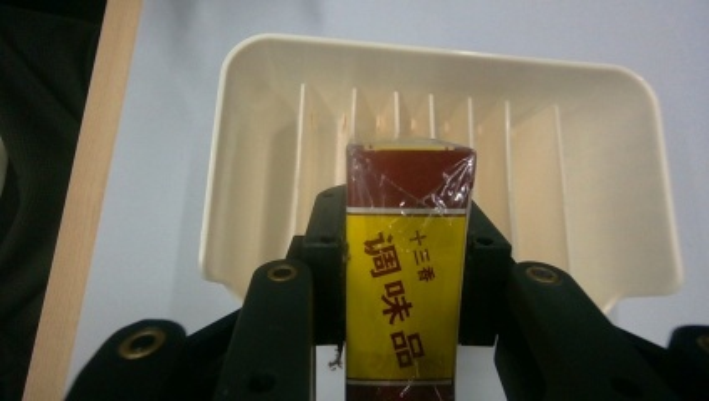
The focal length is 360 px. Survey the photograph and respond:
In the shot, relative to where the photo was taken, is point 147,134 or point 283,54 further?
point 147,134

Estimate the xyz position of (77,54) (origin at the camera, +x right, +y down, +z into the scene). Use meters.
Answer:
(-0.240, -0.127, 0.314)

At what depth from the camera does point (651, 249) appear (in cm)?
18.9

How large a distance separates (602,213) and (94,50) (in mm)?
413

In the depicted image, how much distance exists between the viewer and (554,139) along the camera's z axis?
222 millimetres

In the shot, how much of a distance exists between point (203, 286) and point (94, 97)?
0.578ft

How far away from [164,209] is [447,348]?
236mm

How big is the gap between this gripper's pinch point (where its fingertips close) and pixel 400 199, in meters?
0.04

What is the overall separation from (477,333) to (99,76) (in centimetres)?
33.4

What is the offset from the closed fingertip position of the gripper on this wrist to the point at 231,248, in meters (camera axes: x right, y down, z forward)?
(-0.075, 0.019, 0.083)

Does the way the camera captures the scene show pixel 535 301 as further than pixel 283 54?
No

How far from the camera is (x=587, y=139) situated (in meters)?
0.23

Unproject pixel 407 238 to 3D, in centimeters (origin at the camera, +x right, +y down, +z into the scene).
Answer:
(1.0, 0.7, 7.1)

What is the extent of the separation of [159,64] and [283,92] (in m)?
0.12

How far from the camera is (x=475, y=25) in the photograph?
30.8 centimetres

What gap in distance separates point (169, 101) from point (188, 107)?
0.048 feet

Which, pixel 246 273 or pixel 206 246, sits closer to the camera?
pixel 206 246

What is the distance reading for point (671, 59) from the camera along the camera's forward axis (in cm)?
31.8

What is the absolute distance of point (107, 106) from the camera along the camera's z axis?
0.28 m

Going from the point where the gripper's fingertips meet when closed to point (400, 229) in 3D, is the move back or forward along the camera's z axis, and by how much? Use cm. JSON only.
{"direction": "back", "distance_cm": 4.2}

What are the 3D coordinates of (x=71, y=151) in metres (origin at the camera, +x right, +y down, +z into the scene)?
(-0.223, -0.039, 0.284)

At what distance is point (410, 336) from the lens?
75 mm

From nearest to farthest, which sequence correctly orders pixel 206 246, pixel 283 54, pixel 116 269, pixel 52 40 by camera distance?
pixel 206 246
pixel 283 54
pixel 116 269
pixel 52 40

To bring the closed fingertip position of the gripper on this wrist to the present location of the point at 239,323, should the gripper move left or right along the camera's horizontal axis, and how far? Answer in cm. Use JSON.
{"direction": "left", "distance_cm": 2.7}

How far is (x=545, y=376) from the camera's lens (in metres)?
0.05

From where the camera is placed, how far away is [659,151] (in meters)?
0.19

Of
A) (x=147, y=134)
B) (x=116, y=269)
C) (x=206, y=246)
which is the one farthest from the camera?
(x=147, y=134)
